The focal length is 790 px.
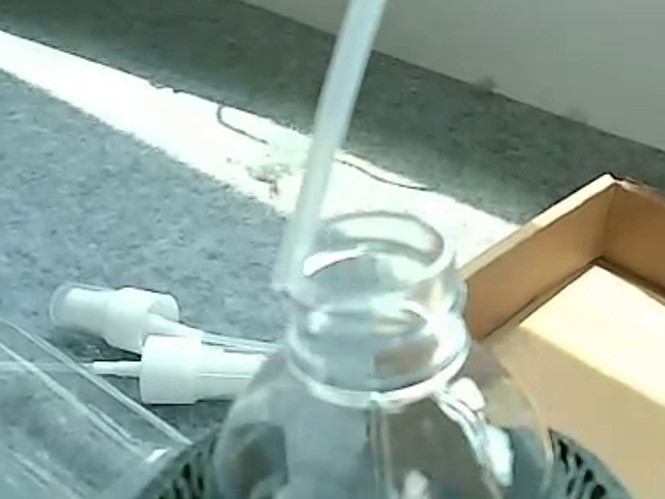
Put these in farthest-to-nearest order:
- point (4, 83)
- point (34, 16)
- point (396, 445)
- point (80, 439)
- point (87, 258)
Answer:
point (34, 16) > point (4, 83) > point (87, 258) > point (80, 439) > point (396, 445)

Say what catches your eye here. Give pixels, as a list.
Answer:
- clear bottle (371, 450)

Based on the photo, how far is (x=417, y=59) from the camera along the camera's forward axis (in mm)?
521

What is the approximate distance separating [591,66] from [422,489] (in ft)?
1.330

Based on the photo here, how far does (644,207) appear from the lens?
33.0cm

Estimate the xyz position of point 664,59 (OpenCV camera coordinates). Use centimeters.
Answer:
(18.1, -10.4, 42.4)

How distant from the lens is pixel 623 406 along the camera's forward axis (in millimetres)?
279

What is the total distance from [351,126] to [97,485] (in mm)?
257

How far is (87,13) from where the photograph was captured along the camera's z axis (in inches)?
21.71

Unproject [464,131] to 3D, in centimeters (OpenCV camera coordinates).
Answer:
(7.5, -6.7, 44.8)

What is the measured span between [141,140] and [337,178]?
0.102m

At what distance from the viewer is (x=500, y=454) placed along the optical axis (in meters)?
0.097

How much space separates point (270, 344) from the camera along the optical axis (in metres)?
0.299

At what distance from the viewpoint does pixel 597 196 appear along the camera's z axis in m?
0.325

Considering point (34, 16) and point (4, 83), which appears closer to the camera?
point (4, 83)

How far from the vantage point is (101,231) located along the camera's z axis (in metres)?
0.353
